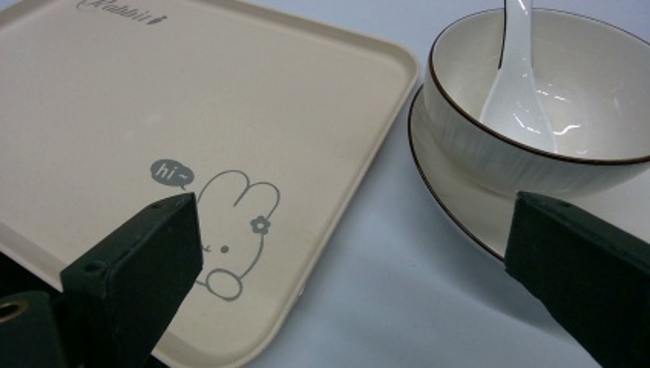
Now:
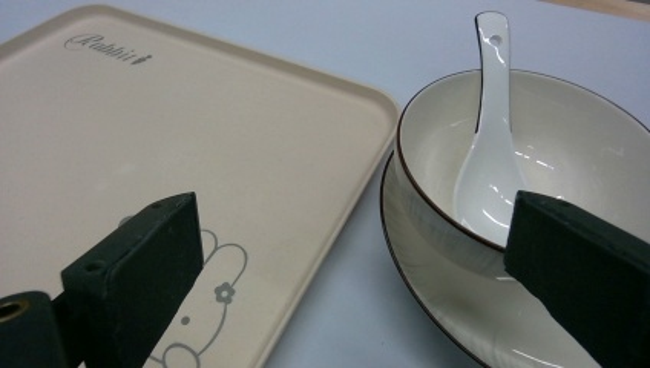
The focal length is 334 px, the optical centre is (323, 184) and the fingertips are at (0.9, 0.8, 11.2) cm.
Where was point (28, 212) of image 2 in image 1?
[60, 158]
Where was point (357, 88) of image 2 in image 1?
[375, 43]
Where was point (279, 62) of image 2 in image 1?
[296, 19]
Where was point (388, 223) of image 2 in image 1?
[419, 156]
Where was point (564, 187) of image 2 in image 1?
[582, 119]
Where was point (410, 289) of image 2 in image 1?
[446, 211]
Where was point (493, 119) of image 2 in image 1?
[514, 58]
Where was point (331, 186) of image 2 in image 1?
[356, 131]
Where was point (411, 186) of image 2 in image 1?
[448, 104]
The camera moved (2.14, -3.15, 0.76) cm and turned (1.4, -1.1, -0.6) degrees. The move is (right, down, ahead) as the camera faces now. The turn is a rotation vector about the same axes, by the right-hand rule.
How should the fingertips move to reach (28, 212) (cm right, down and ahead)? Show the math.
In image 1: (60, 158)
Lens distortion: small
With the camera's turn undone = (60, 158) rotated by (-1.4, 1.1, 0.6) degrees = (71, 164)
Shift in y = 164 - 212 = -48 px
Pixels from centre = 164 - 184 = -20 px
Depth = (focal length * move down - pixels from centre * move ahead) / shift = (334 * (-3.15) - (-20) * 0.76) / (-48) = (-1052.1 - (-15.2)) / (-48) = -1036.9 / (-48) = 21.6 cm
Right of the camera ≈ -19.3 cm
Down from the camera ≈ 1.8 cm
Offset = (right, down, depth) - fingertips = (-19.3, 1.8, 21.6) - (0.9, 0.8, 11.2) = (-20.2, 1.0, 10.4) cm
Between the fingers? no
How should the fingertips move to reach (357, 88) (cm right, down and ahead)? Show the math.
In image 1: (375, 43)
Lens distortion: small
With the camera's turn undone = (375, 43) rotated by (-1.4, 1.1, 0.6) degrees = (382, 53)
Shift in y = 53 - 88 = -35 px
Pixels from centre = 53 - 184 = -131 px
Depth = (focal length * move down - pixels from centre * move ahead) / shift = (334 * (-3.15) - (-131) * 0.76) / (-35) = (-1052.1 - (-99.56)) / (-35) = -952.54 / (-35) = 27.2 cm
Right of the camera = (x - centre x) * depth / focal length = (357 - 323) * 27.2 / 334 = 2.8 cm
Down from the camera = (y - centre y) * depth / focal length = (88 - 184) * 27.2 / 334 = -7.8 cm
Offset = (right, down, depth) - fingertips = (2.8, -7.8, 27.2) - (0.9, 0.8, 11.2) = (1.9, -8.6, 16.0) cm
Between the fingers? no
